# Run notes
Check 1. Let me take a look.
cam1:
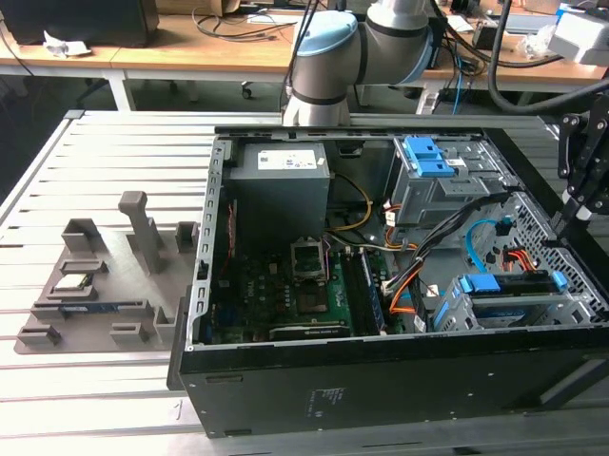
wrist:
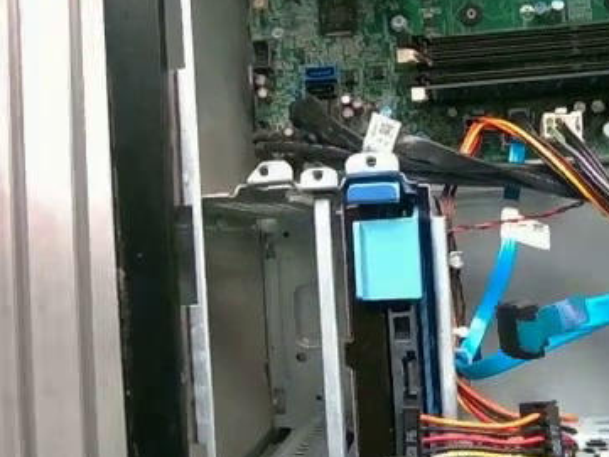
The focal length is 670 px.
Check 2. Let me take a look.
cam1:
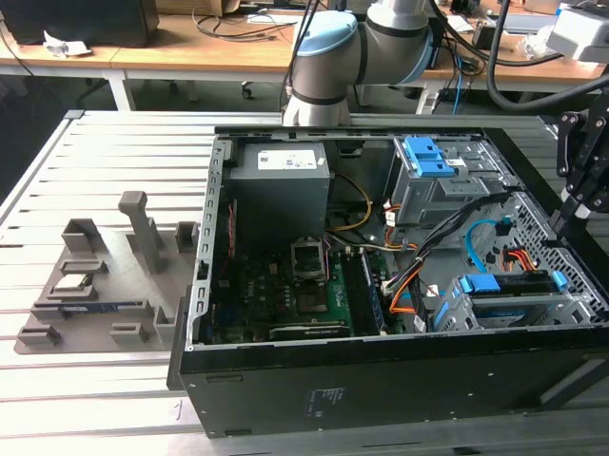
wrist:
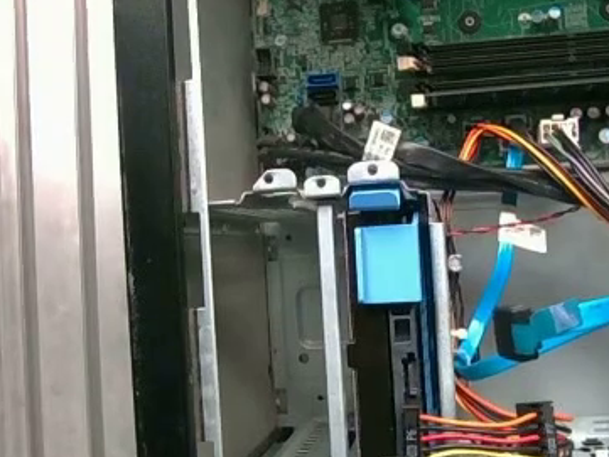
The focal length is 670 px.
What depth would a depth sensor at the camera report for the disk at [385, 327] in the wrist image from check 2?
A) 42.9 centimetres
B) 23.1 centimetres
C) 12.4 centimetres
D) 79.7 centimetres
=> B
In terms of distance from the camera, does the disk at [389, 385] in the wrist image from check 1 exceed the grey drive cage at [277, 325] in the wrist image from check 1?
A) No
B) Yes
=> A
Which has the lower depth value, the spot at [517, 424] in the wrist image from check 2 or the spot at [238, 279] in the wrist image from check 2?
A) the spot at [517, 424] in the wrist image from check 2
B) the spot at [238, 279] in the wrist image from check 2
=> A
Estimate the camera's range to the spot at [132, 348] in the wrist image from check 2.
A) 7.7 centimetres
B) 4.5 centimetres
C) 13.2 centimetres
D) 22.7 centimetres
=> D
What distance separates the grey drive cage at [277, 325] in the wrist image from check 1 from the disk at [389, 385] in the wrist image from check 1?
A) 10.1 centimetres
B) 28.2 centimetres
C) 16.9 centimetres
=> C
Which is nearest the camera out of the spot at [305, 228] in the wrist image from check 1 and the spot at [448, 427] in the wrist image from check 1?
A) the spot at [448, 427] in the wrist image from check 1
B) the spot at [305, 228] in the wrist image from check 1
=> A
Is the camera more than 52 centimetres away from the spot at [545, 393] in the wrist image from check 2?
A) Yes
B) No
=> B
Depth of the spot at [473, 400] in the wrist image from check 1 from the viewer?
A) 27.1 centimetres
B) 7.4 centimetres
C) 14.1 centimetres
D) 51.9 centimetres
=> A
